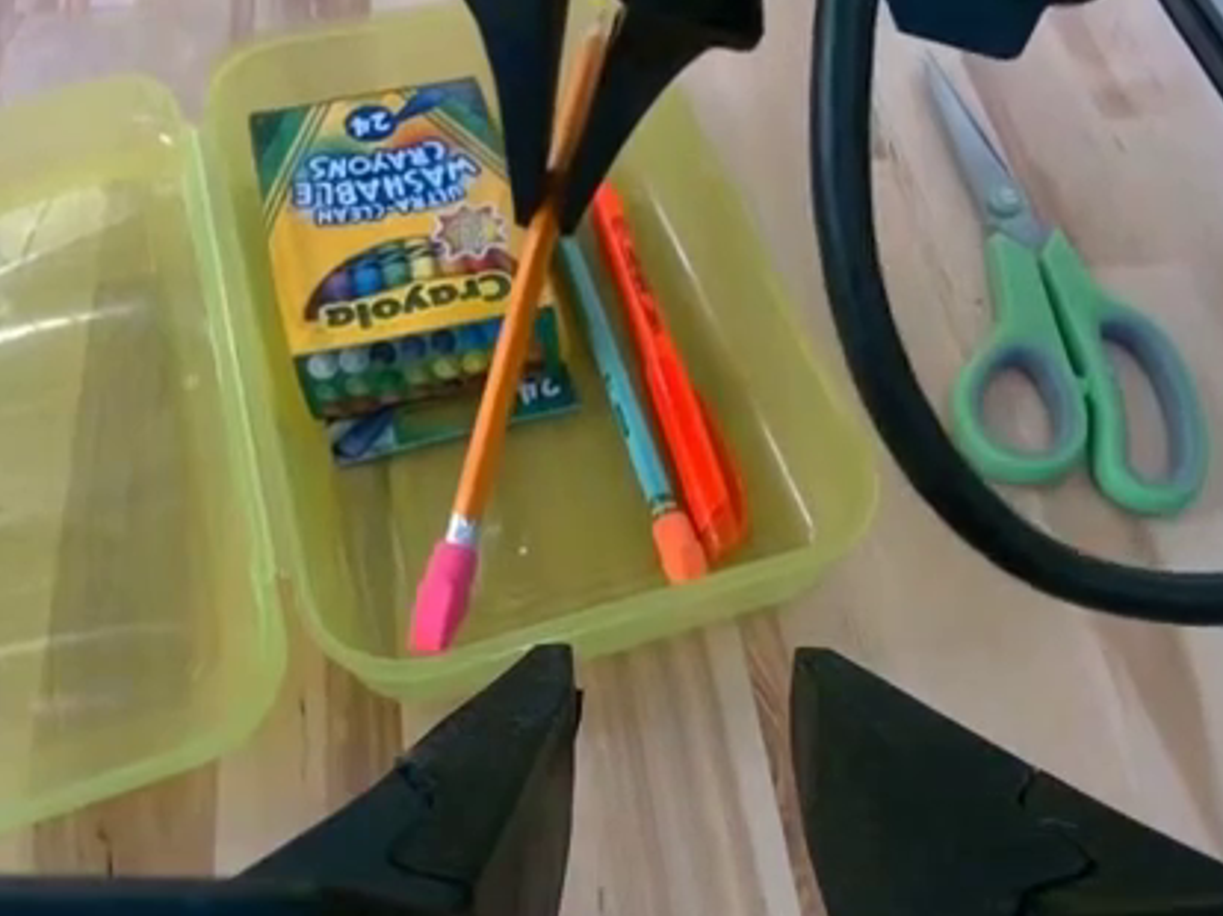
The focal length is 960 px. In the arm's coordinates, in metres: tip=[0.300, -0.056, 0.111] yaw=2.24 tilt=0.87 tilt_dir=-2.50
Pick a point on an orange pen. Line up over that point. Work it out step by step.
Orange pen: pixel (701, 462)
Spot straight below the gripper: (644, 879)
Error right in the picture: about 0.016 m
Error up in the picture: about 0.104 m
Picture right, in the arm's axes = (cos(yaw), sin(yaw)) = (cos(2.24), sin(2.24)) = (-0.620, 0.784)
Picture up, in the arm's axes = (-sin(yaw), cos(yaw)) = (-0.784, -0.620)
Move = error right * picture right + error up * picture up = 0.016 * (-0.620, 0.784) + 0.104 * (-0.784, -0.620) = (-0.091, -0.052) m
Target = tip + move = (0.300, -0.056) + (-0.091, -0.052) = (0.209, -0.108) m
Distance to move = sqrt((-0.091)^2 + (-0.052)^2) = 0.105 m
Lined up to begin with (within 0.02 m)? 0.105 >= 0.02, so no
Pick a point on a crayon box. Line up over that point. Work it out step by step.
Crayon box: pixel (379, 163)
Spot straight below the gripper: (644, 879)
Error right in the picture: about -0.076 m
Error up in the picture: about 0.194 m
Picture right, in the arm's axes = (cos(yaw), sin(yaw)) = (cos(2.24), sin(2.24)) = (-0.620, 0.784)
Picture up, in the arm's axes = (-sin(yaw), cos(yaw)) = (-0.784, -0.620)
Move = error right * picture right + error up * picture up = -0.076 * (-0.620, 0.784) + 0.194 * (-0.784, -0.620) = (-0.105, -0.180) m
Target = tip + move = (0.300, -0.056) + (-0.105, -0.180) = (0.195, -0.236) m
Distance to move = sqrt((-0.105)^2 + (-0.180)^2) = 0.208 m
Lined up to begin with (within 0.02 m)? 0.208 >= 0.02, so no
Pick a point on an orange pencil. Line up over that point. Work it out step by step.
Orange pencil: pixel (444, 589)
Spot straight below the gripper: (644, 879)
Error right in the picture: about -0.046 m
Error up in the picture: about 0.061 m
Picture right, in the arm's axes = (cos(yaw), sin(yaw)) = (cos(2.24), sin(2.24)) = (-0.620, 0.784)
Picture up, in the arm's axes = (-sin(yaw), cos(yaw)) = (-0.784, -0.620)
Move = error right * picture right + error up * picture up = -0.046 * (-0.620, 0.784) + 0.061 * (-0.784, -0.620) = (-0.019, -0.074) m
Target = tip + move = (0.300, -0.056) + (-0.019, -0.074) = (0.281, -0.130) m
Distance to move = sqrt((-0.019)^2 + (-0.074)^2) = 0.076 m
Lined up to begin with (within 0.02 m)? 0.076 >= 0.02, so no
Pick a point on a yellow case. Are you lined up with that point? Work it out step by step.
Yellow case: pixel (4, 491)
Spot straight below the gripper: (644, 879)
Error right in the picture: about -0.169 m
Error up in the picture: about 0.096 m
Picture right, in the arm's axes = (cos(yaw), sin(yaw)) = (cos(2.24), sin(2.24)) = (-0.620, 0.784)
Picture up, in the arm's axes = (-sin(yaw), cos(yaw)) = (-0.784, -0.620)
Move = error right * picture right + error up * picture up = -0.169 * (-0.620, 0.784) + 0.096 * (-0.784, -0.620) = (0.030, -0.192) m
Target = tip + move = (0.300, -0.056) + (0.030, -0.192) = (0.330, -0.248) m
Distance to move = sqrt(0.030^2 + (-0.192)^2) = 0.194 m
Lined up (within 0.02 m)? 0.194 >= 0.02, so no
